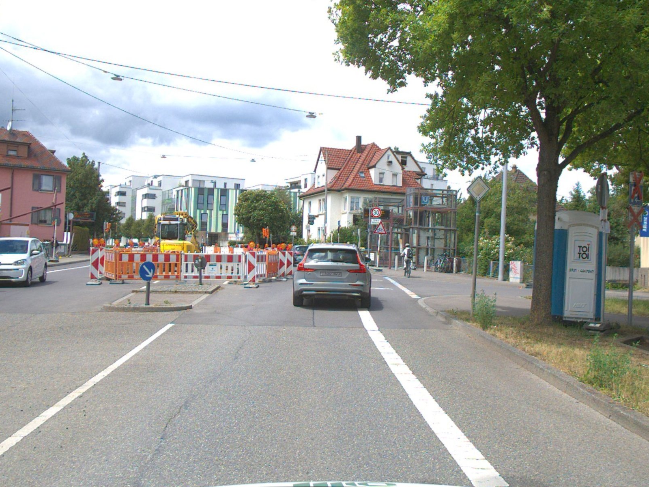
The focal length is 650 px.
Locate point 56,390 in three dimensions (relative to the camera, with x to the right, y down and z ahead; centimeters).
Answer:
(-270, 141, 656)

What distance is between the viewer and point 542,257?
12.6 meters

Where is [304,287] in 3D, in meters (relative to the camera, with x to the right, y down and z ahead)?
(-0.44, 0.93, 14.57)

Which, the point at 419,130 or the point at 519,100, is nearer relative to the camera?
the point at 519,100

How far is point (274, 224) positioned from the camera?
73.4 metres

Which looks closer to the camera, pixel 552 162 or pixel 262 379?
pixel 262 379

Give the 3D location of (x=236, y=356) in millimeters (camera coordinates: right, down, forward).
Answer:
(-1176, 1440, 8719)

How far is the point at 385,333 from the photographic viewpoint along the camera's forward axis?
442 inches

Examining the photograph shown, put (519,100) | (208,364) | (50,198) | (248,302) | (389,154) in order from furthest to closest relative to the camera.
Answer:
(389,154) → (50,198) → (248,302) → (519,100) → (208,364)

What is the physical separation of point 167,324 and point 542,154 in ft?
25.3

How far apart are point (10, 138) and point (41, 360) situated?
59374mm

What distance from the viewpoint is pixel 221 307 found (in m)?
15.2

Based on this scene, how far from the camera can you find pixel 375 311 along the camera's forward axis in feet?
48.6

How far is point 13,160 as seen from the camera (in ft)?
191

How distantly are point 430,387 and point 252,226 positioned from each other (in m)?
68.7

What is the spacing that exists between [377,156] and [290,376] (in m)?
67.9

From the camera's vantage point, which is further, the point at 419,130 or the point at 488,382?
the point at 419,130

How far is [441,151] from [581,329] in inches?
195

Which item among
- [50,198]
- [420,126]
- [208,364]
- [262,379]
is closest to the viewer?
[262,379]

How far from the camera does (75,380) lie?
7.06 m

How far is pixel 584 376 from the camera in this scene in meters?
7.14

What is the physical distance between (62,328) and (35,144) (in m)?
55.9

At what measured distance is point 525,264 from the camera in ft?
116
